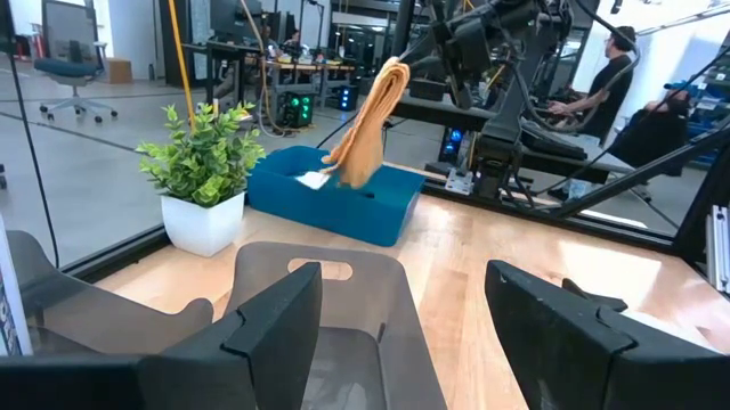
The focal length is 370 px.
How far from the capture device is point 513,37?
502 mm

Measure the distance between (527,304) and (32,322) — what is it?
1.241 ft

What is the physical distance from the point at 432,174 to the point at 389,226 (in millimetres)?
376

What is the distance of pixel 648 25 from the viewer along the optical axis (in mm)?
4177

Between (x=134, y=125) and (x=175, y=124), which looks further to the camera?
(x=134, y=125)

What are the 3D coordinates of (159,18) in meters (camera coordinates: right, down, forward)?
(-2.933, -2.678, 5.135)

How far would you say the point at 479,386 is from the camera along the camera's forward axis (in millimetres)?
315

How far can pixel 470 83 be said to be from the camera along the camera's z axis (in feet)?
1.64

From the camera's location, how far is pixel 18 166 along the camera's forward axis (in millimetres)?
2659

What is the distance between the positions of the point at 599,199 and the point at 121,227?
7.638 feet

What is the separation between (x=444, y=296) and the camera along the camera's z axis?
1.417 ft

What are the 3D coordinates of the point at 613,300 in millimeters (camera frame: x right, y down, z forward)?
(316, 118, 471)

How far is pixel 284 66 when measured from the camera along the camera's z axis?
4.12 m

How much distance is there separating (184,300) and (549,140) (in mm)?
1049

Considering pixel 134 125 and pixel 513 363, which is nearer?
pixel 513 363

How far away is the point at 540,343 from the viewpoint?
0.256 ft

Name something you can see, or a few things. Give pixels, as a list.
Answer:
- person [617, 68]

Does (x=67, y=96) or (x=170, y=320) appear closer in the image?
(x=170, y=320)
